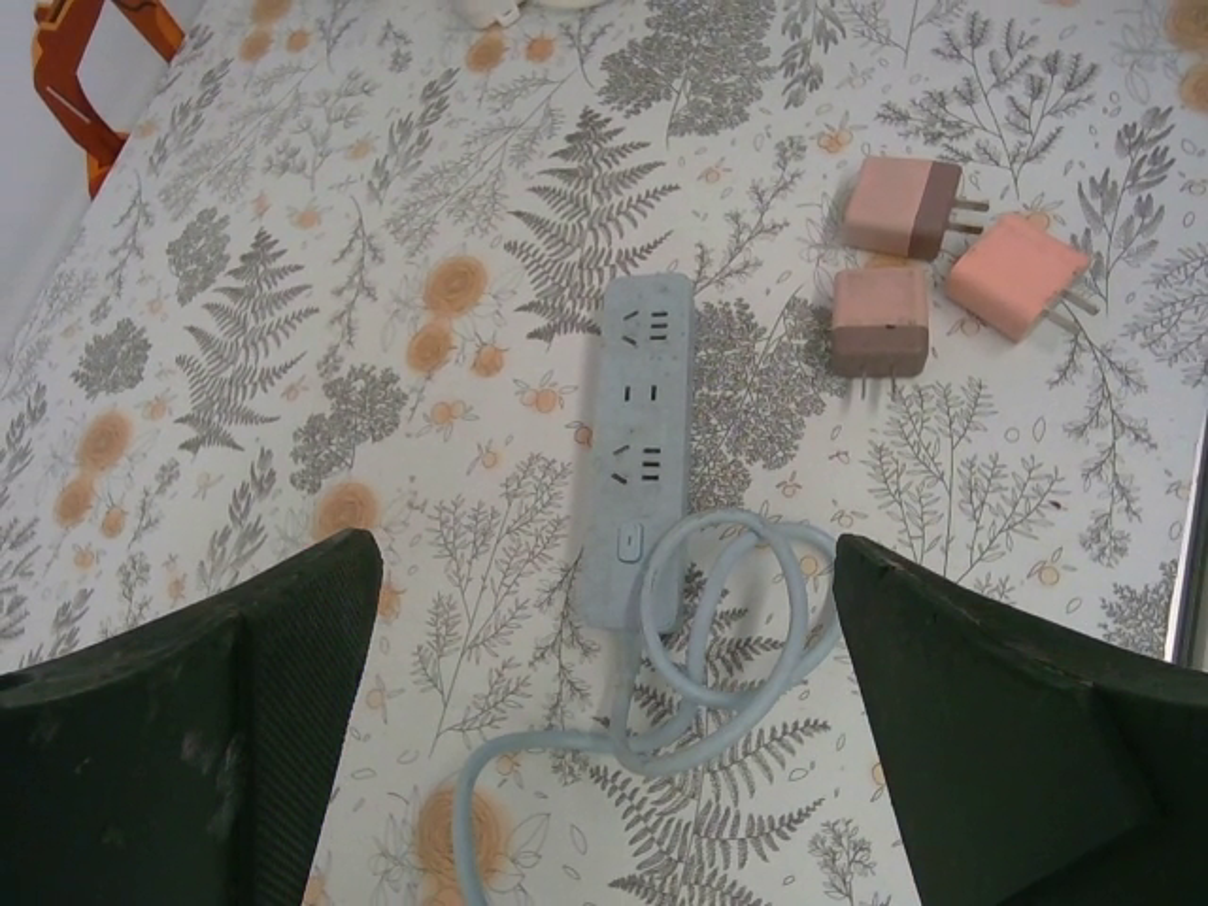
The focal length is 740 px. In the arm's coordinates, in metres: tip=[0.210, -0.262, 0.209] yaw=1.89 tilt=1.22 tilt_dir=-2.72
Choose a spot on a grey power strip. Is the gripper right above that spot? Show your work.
Grey power strip: pixel (648, 316)
Where the gripper would land: (733, 641)
Error right in the picture ≈ -0.029 m
Error up in the picture ≈ 0.153 m
Picture right, in the arm's axes = (cos(yaw), sin(yaw)) = (cos(1.89), sin(1.89)) = (-0.314, 0.949)
Picture up, in the arm's axes = (-sin(yaw), cos(yaw)) = (-0.949, -0.314)
Move = error right · picture right + error up · picture up = -0.029 · (-0.314, 0.949) + 0.153 · (-0.949, -0.314) = (-0.136, -0.076) m
Goal = tip + move = (0.210, -0.262) + (-0.136, -0.076) = (0.074, -0.338) m
Length of the move = √((-0.136)² + (-0.076)²) = 0.156 m
Lined up (within 0.02 m)? 0.156 ≥ 0.02, so no
